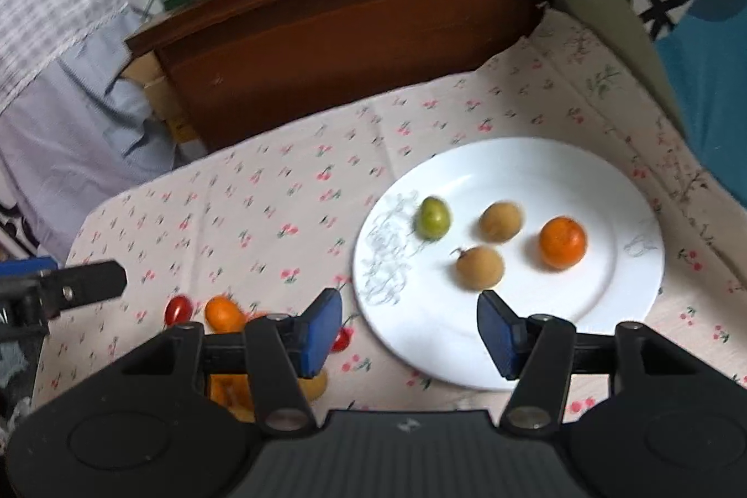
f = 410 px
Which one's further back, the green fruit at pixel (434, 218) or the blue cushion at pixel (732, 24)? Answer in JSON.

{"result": "green fruit"}

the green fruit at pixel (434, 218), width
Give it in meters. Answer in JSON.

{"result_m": 0.03}

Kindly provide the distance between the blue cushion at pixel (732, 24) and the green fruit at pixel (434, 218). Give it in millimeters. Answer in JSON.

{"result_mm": 215}

